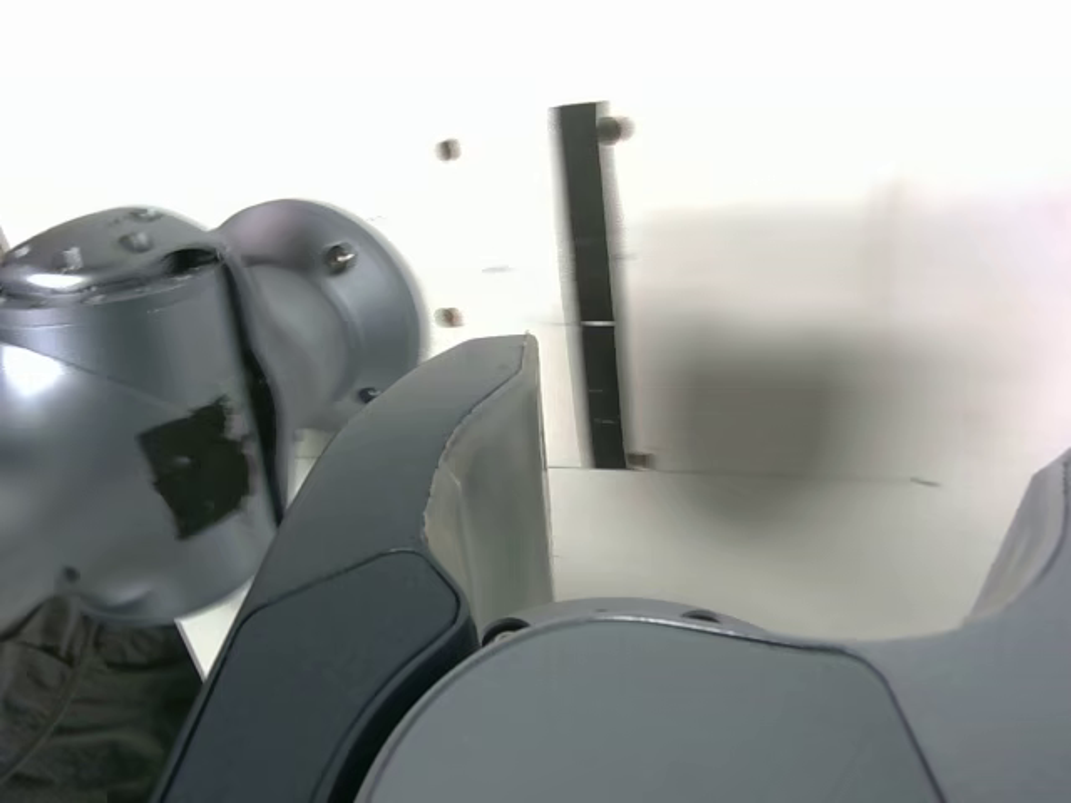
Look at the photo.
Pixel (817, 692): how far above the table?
approximately 8.1 inches
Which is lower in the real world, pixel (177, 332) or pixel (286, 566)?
pixel (177, 332)
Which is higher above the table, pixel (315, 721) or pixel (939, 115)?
pixel (315, 721)
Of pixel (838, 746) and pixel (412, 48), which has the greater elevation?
pixel (838, 746)
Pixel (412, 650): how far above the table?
approximately 8.1 inches
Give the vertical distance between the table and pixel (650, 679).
approximately 8.1 inches
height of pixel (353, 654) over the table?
approximately 8.1 inches
